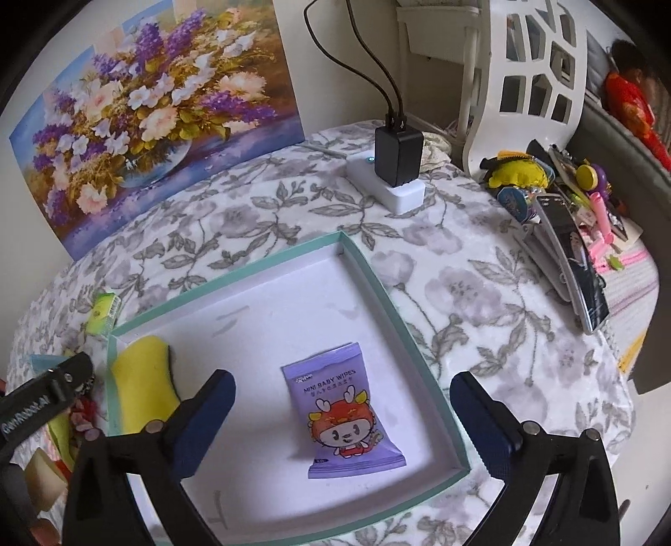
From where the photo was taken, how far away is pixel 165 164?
34.4 cm

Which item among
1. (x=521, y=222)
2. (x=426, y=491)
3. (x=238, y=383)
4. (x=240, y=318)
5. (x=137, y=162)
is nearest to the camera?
(x=426, y=491)

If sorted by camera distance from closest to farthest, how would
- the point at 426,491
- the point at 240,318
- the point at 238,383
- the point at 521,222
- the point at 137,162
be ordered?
the point at 426,491 < the point at 238,383 < the point at 240,318 < the point at 521,222 < the point at 137,162

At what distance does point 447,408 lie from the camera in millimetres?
152

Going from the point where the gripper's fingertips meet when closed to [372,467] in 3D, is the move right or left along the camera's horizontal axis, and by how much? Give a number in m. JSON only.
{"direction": "right", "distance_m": 0.020}

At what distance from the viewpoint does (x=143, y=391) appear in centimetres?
16.9

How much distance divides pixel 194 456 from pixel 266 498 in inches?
5.28

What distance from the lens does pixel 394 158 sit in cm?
24.5

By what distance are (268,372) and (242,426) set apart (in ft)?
0.17

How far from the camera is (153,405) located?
162 millimetres

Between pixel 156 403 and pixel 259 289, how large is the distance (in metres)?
0.15

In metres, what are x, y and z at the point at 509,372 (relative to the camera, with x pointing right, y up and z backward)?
(0.149, -0.067, -0.184)

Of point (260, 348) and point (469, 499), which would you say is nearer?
point (469, 499)

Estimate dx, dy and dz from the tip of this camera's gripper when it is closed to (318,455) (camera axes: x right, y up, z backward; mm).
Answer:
(-15, -66, -12)

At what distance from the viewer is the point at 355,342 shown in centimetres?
21.3

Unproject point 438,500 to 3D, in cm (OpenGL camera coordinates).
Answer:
(7.4, -15.4, -13.8)

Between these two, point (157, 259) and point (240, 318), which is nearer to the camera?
point (240, 318)

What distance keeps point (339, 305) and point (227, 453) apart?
165mm

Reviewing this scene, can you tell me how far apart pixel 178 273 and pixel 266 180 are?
193mm

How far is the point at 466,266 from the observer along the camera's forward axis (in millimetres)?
246

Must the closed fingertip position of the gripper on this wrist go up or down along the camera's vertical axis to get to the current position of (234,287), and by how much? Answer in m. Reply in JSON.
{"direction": "up", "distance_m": 0.044}

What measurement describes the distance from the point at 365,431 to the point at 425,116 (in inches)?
26.88

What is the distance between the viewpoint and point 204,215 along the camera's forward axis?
331mm

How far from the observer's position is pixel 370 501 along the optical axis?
0.14 meters

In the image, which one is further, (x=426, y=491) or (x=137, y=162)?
(x=137, y=162)

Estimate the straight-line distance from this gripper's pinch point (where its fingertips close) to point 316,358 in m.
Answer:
0.07

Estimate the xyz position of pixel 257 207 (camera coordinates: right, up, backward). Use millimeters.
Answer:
(-112, 120, -325)
